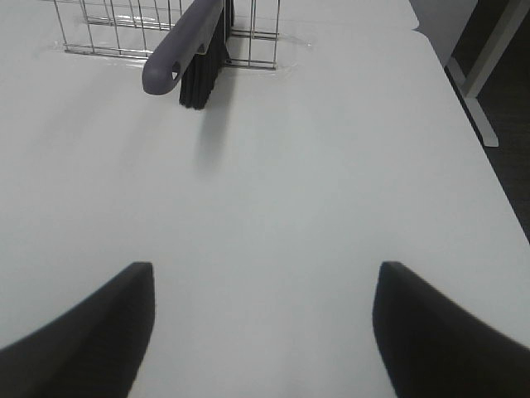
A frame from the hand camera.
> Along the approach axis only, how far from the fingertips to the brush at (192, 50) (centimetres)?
34.9
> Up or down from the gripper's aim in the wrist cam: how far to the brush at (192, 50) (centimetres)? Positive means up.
+4.9
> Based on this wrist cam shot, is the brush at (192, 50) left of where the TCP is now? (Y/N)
Y
